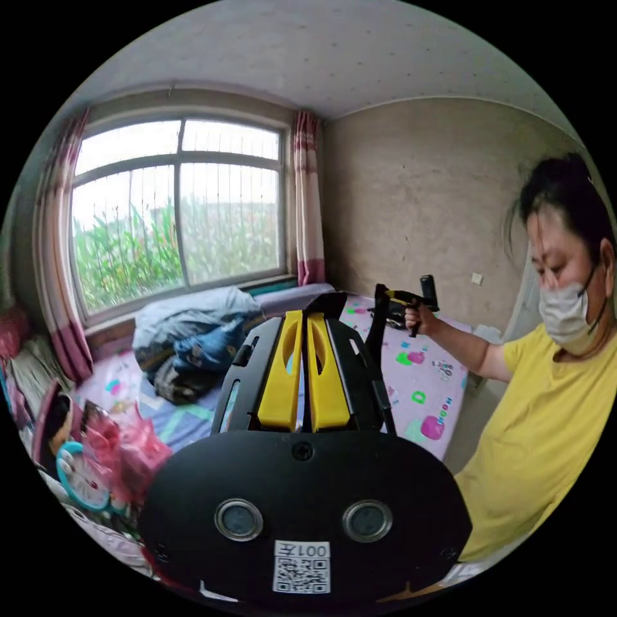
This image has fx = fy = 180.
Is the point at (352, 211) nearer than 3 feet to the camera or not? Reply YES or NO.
NO

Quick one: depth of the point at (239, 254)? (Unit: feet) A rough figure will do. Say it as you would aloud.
Seven feet

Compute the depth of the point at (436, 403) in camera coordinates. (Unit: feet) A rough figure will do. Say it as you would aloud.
Three feet

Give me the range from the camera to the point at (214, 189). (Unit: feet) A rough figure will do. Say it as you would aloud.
Five feet

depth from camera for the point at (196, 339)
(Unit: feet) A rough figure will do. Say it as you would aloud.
Four feet

